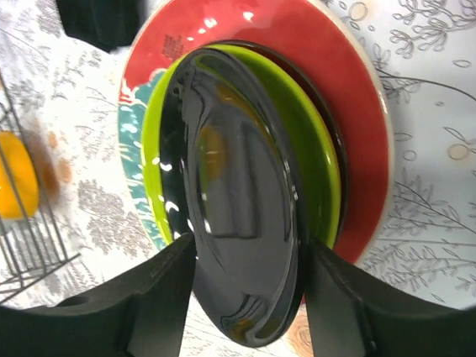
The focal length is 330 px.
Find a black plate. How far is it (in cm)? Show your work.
Location: (231, 182)
Endpoints: (208, 49), (259, 345)
Size in the image = sqrt((259 - 208)**2 + (345 - 49)**2) = 300 px
Real size ~ 14.0 cm
Depth = focal length * real size / size in the image = 330 * 14.0 / 300 = 15.4 cm
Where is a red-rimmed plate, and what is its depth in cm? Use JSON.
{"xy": [289, 23], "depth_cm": 16.9}
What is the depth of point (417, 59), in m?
0.163
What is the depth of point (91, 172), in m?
0.357
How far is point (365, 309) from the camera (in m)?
0.067
